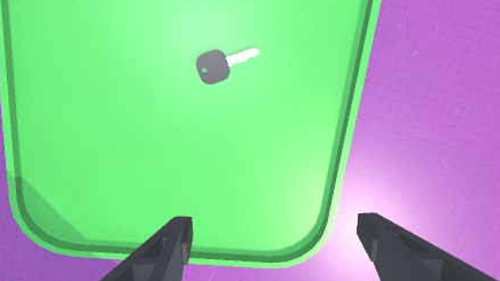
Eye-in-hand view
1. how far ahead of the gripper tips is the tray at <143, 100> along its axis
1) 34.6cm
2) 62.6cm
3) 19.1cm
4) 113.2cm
3
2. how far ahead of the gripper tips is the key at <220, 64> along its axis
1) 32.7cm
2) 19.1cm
2
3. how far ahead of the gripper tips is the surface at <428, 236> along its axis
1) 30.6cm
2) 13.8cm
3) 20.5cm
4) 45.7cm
3
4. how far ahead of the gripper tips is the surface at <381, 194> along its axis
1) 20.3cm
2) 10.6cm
1
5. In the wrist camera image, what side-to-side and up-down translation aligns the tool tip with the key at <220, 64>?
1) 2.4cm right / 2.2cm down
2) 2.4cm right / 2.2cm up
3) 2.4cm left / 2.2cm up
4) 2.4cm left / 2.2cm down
3
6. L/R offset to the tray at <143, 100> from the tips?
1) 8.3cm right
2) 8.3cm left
2
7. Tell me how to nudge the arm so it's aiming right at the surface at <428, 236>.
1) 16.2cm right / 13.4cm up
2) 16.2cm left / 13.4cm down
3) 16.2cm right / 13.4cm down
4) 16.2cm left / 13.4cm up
3
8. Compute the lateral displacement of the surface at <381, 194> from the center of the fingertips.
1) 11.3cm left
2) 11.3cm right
2
